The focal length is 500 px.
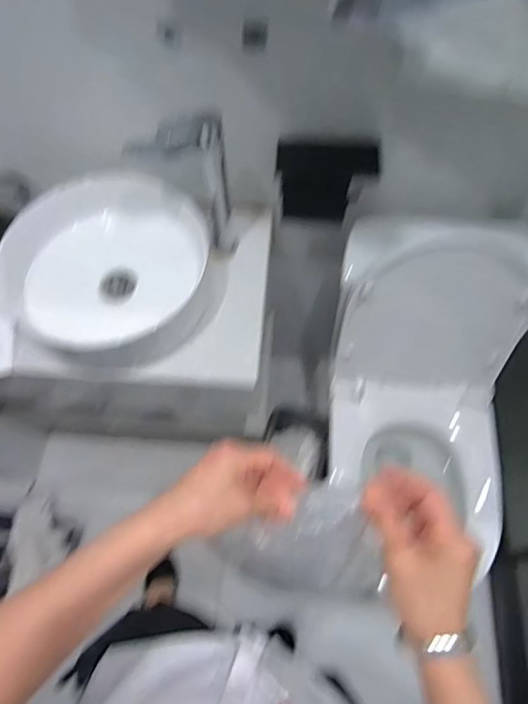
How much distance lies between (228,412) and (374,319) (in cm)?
41.6

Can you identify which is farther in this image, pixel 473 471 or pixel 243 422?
pixel 243 422

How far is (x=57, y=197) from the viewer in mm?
866

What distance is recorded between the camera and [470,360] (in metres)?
1.064

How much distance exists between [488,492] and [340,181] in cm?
70.3

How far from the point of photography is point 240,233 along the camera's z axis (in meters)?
0.969

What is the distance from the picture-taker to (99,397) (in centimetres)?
121.4

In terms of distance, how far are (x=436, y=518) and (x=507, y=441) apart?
996 millimetres

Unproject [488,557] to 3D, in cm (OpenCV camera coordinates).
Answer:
(44.2, 40.4, 97.3)

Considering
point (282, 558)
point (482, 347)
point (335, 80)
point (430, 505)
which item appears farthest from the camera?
point (482, 347)

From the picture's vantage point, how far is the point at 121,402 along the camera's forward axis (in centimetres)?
117.3

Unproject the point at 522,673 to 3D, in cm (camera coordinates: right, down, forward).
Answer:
(61.0, 75.7, 116.8)

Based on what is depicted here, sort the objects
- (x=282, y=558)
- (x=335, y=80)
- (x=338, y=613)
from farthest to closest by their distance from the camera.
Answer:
(x=338, y=613)
(x=335, y=80)
(x=282, y=558)

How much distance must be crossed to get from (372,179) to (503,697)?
47.62 inches

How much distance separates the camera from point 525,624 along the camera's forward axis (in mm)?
1193

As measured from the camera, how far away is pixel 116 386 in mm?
1165

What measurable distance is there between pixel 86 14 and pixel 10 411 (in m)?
0.923

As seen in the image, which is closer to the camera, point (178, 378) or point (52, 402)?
point (178, 378)

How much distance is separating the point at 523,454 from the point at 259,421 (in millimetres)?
642

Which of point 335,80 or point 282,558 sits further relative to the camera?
point 335,80

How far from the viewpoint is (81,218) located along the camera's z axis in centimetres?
87.6

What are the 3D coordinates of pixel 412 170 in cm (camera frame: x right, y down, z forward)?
(26.0, -31.6, 86.5)

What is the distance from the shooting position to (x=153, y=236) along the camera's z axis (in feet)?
2.925
